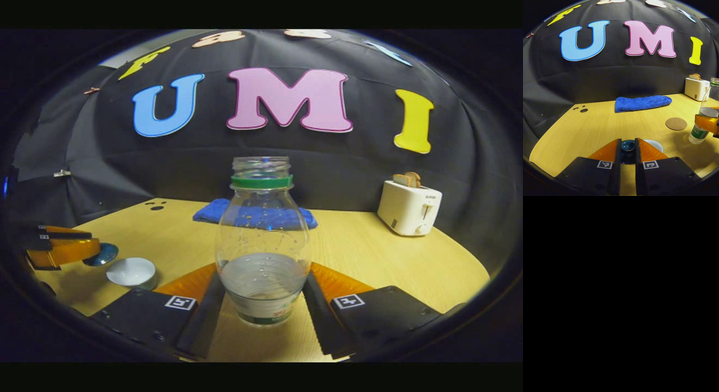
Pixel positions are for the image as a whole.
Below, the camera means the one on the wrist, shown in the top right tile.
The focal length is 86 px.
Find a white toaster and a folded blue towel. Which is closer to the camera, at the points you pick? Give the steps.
White toaster: at (696, 88), depth ≈ 47.2 cm
Folded blue towel: at (642, 103), depth ≈ 53.4 cm
Depths: 47.2 < 53.4
Closer to the camera: white toaster
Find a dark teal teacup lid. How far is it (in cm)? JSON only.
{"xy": [627, 145], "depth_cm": 11.6}
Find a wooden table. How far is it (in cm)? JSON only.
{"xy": [593, 128], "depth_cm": 33.6}
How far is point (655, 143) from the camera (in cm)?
18.5
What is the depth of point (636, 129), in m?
0.316
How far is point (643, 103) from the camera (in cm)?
52.4
